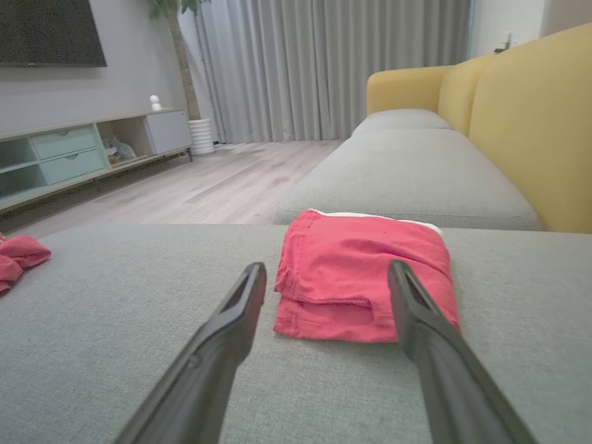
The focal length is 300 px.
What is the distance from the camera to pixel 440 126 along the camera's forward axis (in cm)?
161.4

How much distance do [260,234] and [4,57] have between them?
8.053 feet

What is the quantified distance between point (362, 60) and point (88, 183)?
9.419ft

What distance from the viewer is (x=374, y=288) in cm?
22.5

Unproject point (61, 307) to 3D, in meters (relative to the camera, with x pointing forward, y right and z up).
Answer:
(0.329, -0.246, -0.090)

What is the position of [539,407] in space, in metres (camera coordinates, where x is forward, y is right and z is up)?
(0.163, 0.151, -0.115)

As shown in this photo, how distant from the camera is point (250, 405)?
0.20 m

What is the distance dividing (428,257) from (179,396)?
9.52 inches

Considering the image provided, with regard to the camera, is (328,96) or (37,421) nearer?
(37,421)

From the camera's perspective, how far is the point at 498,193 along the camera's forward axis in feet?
1.97

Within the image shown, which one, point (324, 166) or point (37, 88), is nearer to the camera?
point (324, 166)

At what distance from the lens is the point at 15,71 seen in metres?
2.08

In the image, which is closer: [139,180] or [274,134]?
[139,180]

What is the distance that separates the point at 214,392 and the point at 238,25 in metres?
4.22

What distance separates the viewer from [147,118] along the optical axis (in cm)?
262.8

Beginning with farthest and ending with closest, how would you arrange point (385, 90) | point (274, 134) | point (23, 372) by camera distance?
point (274, 134) > point (385, 90) > point (23, 372)

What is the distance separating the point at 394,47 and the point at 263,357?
368.4cm

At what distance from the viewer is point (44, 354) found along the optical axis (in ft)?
0.88

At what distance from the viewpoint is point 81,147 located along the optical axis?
213.8cm

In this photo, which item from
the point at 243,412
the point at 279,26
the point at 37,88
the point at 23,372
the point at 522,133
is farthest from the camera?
the point at 279,26

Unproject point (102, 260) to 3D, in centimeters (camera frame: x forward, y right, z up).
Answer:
(42.7, -26.0, -5.3)

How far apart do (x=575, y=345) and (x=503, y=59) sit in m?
1.23

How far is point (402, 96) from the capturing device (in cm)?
258.7
